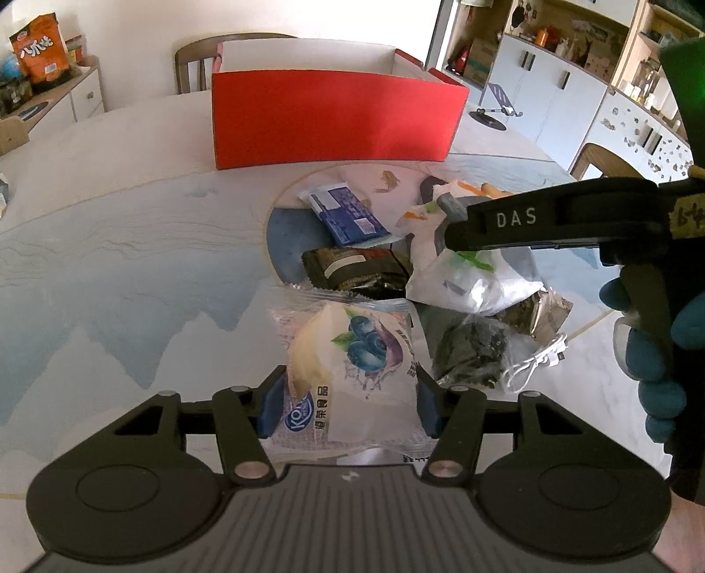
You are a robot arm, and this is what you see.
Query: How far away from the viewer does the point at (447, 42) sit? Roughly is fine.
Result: 2.24 m
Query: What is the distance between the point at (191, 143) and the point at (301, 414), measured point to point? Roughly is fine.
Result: 0.35 m
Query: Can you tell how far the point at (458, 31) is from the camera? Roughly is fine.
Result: 2.14 m
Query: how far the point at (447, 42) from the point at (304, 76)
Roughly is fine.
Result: 3.06 m
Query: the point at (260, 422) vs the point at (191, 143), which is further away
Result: The point at (191, 143)
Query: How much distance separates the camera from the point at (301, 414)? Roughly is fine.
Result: 0.12 m
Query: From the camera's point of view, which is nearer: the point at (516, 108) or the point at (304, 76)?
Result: The point at (304, 76)
